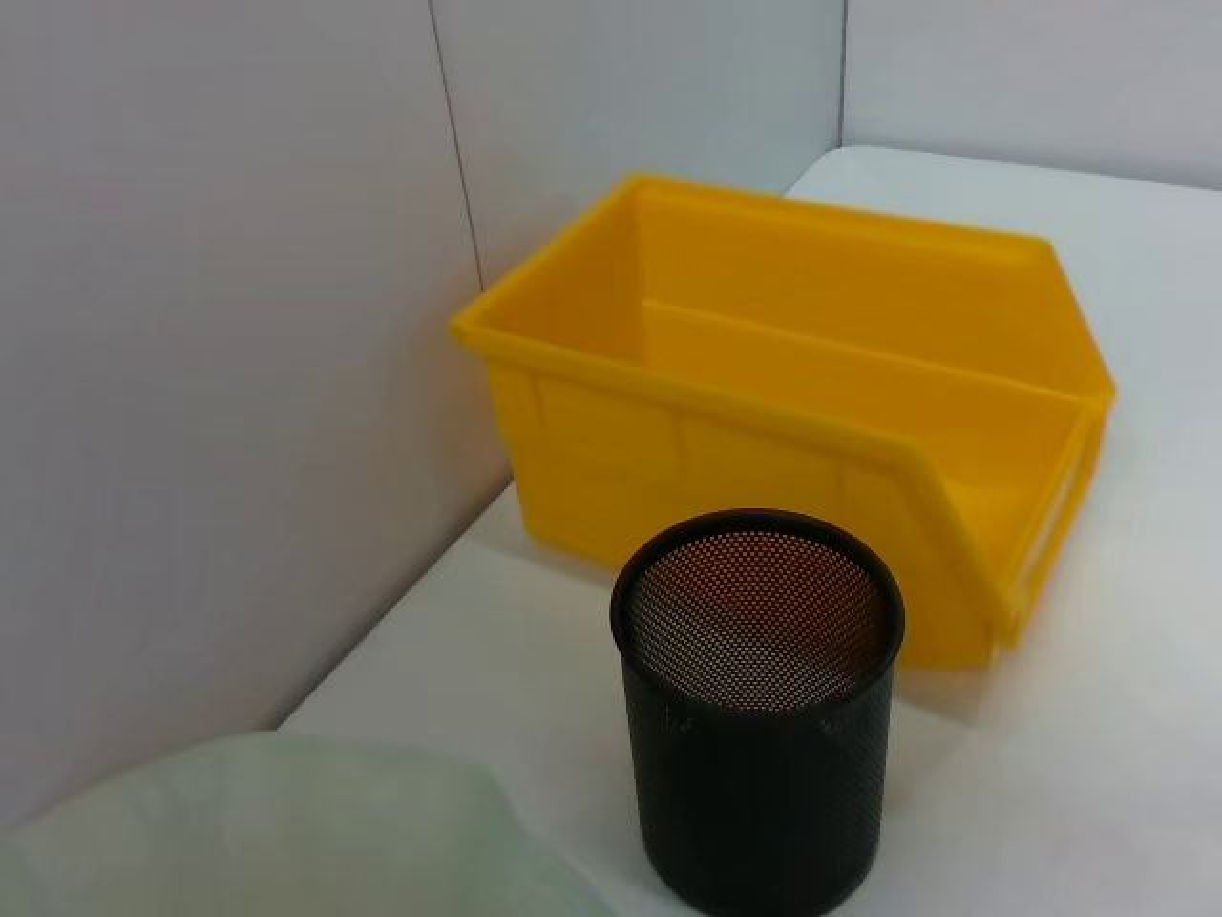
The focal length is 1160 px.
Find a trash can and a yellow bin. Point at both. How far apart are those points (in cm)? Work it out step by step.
Trash can: pixel (757, 619), depth ≈ 39.2 cm
Yellow bin: pixel (711, 348), depth ≈ 54.6 cm
Difference in the image plane ≈ 10.7 cm
Depth difference = 54.6 - 39.2 = 15.4 cm
Distance = √(difference in the image plane² + depth difference²) = √(10.7² + 15.4²) = 18.8 cm
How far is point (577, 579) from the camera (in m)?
0.501
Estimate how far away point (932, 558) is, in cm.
38.8
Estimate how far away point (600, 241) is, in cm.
50.6
